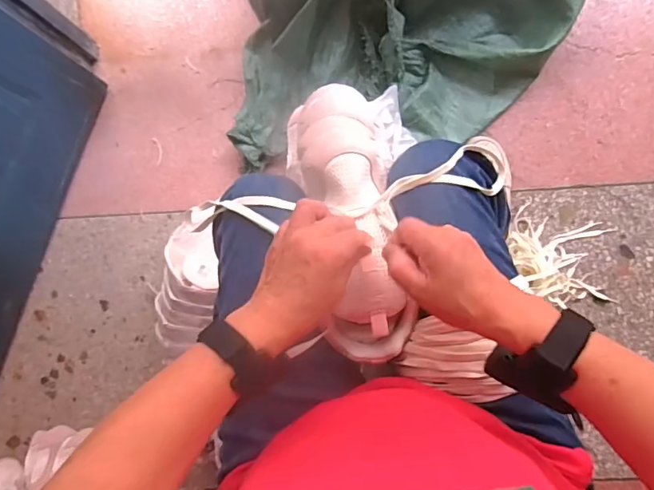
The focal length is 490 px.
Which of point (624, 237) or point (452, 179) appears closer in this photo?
point (452, 179)

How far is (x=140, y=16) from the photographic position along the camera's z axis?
3.437ft

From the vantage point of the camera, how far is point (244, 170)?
957 mm

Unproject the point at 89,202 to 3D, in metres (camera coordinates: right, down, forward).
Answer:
(-0.486, -0.087, 1.012)

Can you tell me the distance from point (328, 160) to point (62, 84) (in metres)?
0.669

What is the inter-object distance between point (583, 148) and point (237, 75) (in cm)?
70.1

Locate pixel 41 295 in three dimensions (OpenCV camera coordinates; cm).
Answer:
(-57.6, 10.2, 100.2)

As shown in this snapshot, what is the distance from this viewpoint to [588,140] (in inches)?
36.87

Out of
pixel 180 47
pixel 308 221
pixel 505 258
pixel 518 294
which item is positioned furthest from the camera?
pixel 180 47

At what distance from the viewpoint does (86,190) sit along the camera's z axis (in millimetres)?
1015

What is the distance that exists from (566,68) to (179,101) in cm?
77.3

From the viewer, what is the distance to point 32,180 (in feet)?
2.918

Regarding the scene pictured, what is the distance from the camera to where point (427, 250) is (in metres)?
0.370

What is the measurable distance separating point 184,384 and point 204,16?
0.900 metres

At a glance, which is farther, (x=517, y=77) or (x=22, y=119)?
(x=517, y=77)

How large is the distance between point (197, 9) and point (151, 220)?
17.84 inches

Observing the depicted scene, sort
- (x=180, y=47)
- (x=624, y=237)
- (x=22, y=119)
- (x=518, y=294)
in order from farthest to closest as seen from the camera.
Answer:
(x=180, y=47) → (x=624, y=237) → (x=22, y=119) → (x=518, y=294)

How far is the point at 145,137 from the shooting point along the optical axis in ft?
3.285

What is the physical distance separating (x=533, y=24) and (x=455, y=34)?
145 mm

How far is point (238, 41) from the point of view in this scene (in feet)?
3.297

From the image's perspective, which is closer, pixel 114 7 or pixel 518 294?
pixel 518 294

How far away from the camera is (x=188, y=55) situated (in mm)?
1011

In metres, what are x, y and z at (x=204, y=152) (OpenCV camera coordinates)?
(-0.245, -0.184, 0.983)
